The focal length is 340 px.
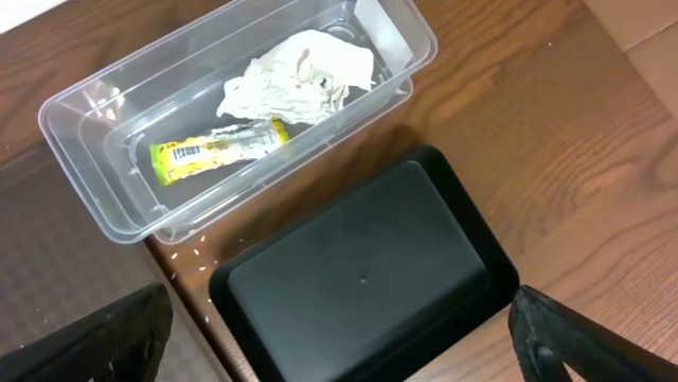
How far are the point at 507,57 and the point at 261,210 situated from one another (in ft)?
1.158

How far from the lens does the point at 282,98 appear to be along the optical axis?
368 mm

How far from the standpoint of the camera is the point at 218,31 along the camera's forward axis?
30.6cm

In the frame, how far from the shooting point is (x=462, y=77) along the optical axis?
0.415 meters

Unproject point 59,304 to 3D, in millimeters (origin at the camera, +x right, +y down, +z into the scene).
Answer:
(-276, 114, 341)

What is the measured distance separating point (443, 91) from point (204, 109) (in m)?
0.276

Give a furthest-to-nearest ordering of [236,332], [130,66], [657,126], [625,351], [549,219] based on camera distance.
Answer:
[657,126], [549,219], [236,332], [130,66], [625,351]

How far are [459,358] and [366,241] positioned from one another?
0.537 feet

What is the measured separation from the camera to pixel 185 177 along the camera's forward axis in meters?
0.361

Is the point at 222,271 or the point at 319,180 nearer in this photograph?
the point at 222,271

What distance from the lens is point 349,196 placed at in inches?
15.01

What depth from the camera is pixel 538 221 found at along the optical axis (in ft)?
1.318

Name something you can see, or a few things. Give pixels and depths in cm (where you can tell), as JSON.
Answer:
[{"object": "clear tub", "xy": [95, 179]}, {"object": "crumpled white napkin", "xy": [297, 80], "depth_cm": 36.9}, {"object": "yellow-green wrapper", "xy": [217, 152], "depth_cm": 34.6}, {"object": "black tray", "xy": [360, 275], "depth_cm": 37.3}]

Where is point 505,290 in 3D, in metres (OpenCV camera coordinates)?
(0.183, 0.108, 0.368)

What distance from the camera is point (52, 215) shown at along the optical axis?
351 millimetres

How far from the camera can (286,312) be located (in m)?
0.361

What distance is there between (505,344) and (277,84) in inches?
14.98

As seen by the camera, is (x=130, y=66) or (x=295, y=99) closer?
(x=130, y=66)
